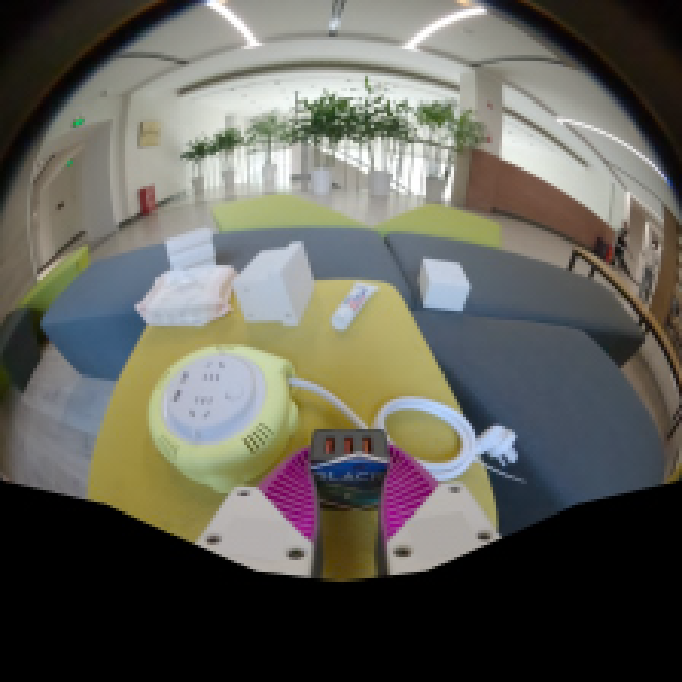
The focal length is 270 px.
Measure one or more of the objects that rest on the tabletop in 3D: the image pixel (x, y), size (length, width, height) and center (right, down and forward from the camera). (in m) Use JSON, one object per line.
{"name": "round yellow power strip", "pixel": [223, 415], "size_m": [0.132, 0.131, 0.049], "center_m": [-0.105, 0.064, 0.213]}

